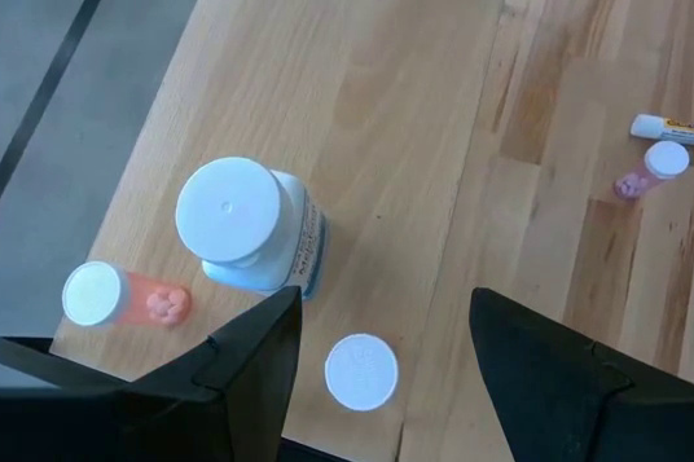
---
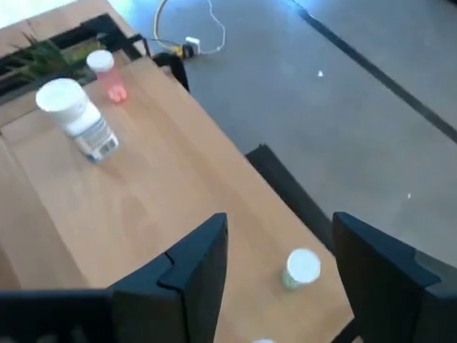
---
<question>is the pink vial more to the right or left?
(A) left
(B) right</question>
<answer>A</answer>
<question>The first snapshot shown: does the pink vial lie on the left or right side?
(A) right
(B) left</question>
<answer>A</answer>
